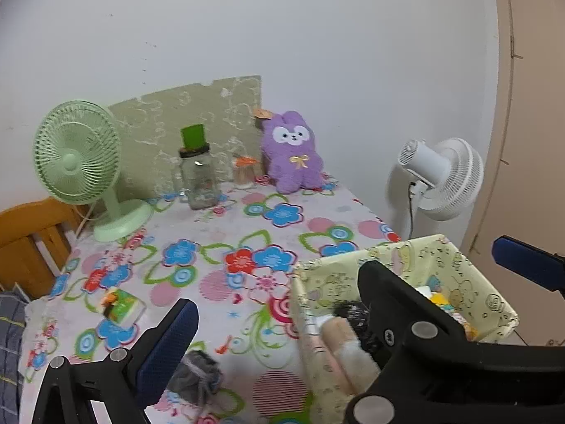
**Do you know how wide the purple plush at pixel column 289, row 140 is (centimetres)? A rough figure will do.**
~12 cm

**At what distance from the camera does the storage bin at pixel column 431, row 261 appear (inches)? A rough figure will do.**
~12 in

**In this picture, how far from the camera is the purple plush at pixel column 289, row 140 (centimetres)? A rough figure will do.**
~58 cm

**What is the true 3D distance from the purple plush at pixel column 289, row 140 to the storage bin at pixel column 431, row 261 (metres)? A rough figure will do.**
~0.43 m

